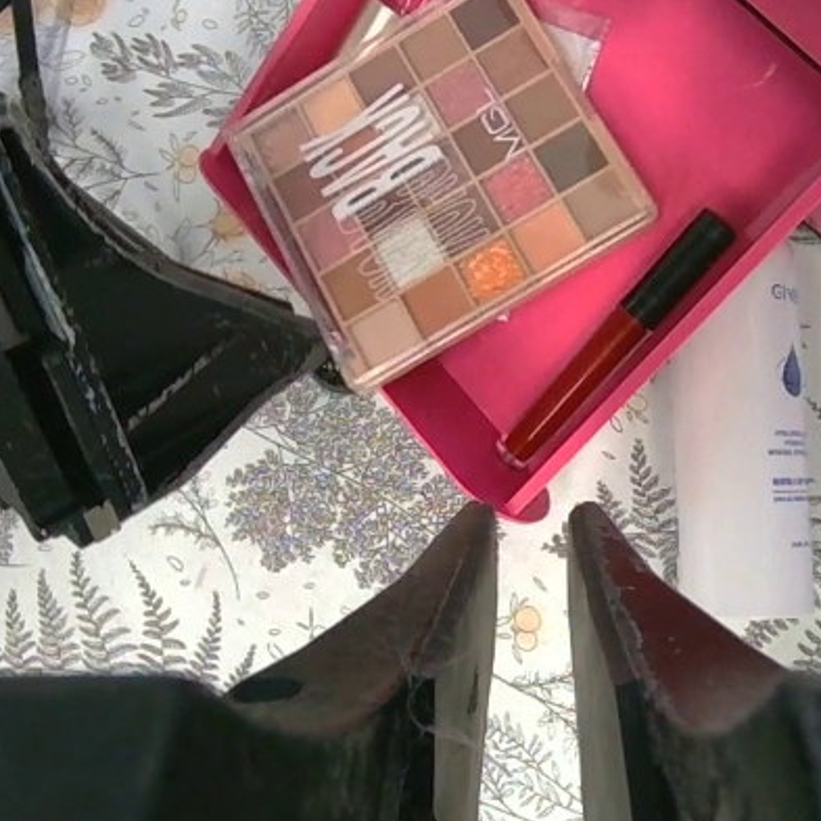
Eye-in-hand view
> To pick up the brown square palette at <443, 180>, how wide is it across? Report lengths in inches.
4.1 inches.
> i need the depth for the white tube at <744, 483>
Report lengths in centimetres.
28.7 centimetres.
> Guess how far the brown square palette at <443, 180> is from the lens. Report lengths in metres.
0.280 metres.
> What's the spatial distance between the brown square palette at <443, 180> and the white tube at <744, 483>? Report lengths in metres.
0.134 metres.
